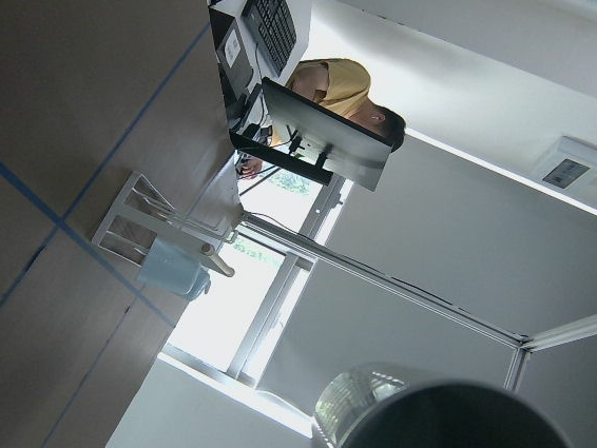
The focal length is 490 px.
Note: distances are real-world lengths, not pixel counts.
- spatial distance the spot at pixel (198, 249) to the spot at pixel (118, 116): 21.9 cm
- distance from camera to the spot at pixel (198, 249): 72.9 cm
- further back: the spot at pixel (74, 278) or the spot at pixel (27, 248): the spot at pixel (74, 278)
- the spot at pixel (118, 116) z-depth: 67.1 cm
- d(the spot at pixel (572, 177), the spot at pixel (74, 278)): 255.5 cm
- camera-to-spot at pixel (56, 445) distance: 96.1 cm
